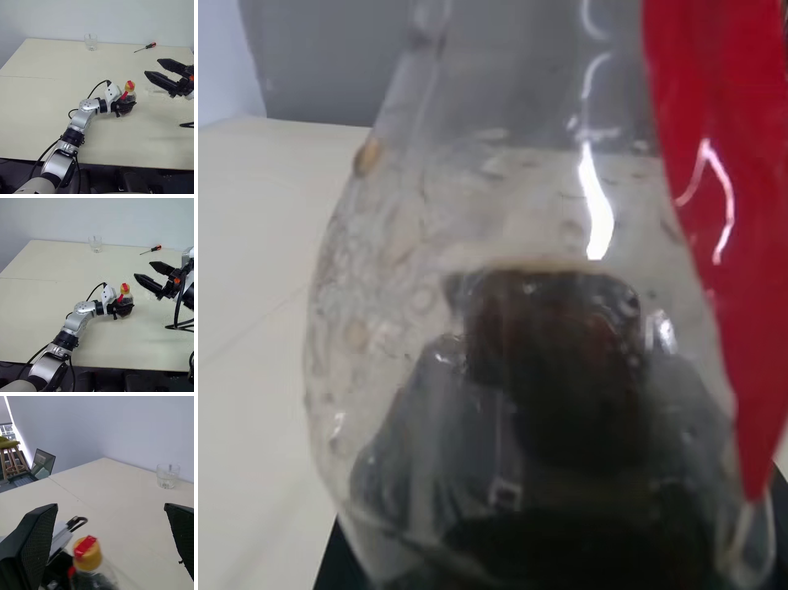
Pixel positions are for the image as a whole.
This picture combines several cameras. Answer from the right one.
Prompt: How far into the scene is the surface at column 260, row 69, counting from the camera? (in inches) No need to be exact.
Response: approx. 29 in

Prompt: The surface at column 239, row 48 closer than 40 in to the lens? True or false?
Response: true

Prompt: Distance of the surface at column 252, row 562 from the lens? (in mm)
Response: approx. 157 mm

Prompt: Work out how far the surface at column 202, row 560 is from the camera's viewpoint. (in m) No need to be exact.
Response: approx. 0.16 m

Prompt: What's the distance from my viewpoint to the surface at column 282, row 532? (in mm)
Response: approx. 165 mm

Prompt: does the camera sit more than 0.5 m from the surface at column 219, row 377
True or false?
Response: false

